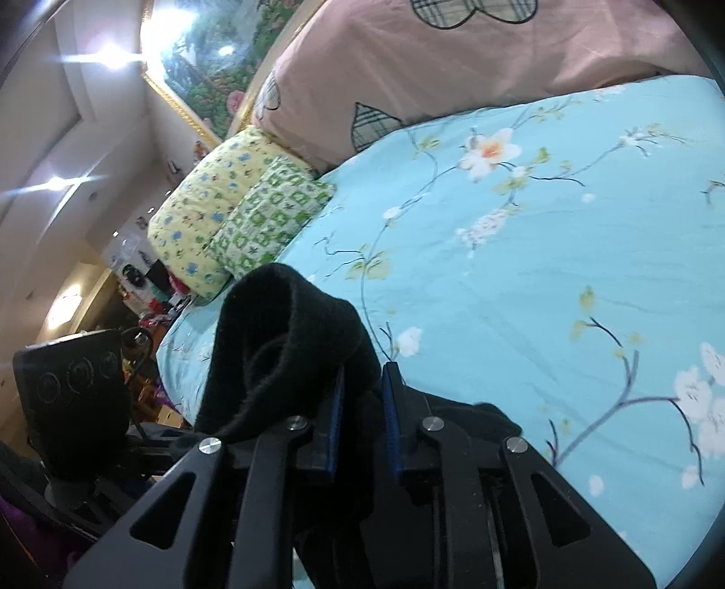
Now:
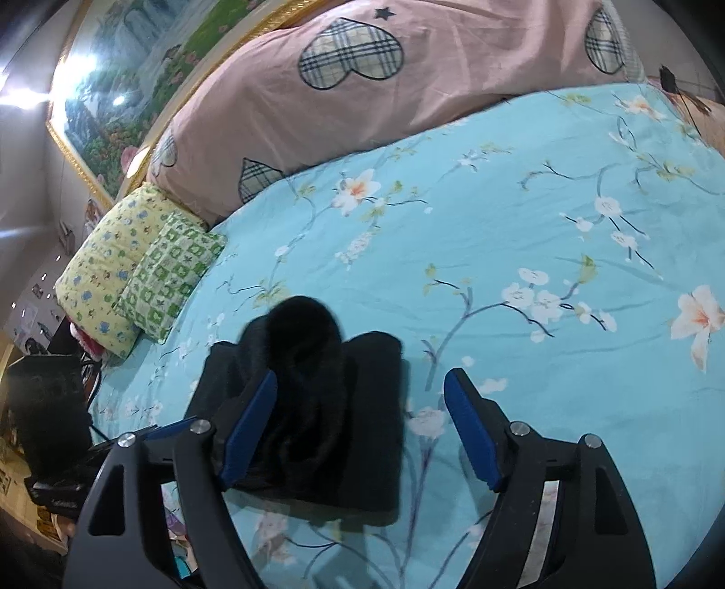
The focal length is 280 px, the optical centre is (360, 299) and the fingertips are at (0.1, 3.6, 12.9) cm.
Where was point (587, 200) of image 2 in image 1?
out of view
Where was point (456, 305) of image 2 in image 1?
[612, 376]
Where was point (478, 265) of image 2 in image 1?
[654, 314]
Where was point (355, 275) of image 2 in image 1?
[478, 269]
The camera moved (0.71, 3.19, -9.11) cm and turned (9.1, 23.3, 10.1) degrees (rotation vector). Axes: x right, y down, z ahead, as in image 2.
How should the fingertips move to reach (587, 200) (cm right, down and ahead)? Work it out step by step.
Match in image 1: out of view, so can't triangulate
Depth ≈ 18.7 cm
Right of the camera ≈ 21.7 cm
Down from the camera ≈ -9.5 cm
Offset = (right, down, depth) − fingertips = (21.7, -9.5, 18.7) − (0.1, 3.6, 12.9) = (21.6, -13.1, 5.8) cm
If I closed now, would that point be between the fingertips? no
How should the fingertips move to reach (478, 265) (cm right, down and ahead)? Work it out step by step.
Match in image 1: (654, 314)
Lens distortion: too large to triangulate
Depth ≈ 22.9 cm
Right of the camera ≈ 10.4 cm
Down from the camera ≈ -3.0 cm
Offset = (right, down, depth) − fingertips = (10.4, -3.0, 22.9) − (0.1, 3.6, 12.9) = (10.3, -6.6, 10.0) cm
If I closed now, would that point be between the fingertips? no
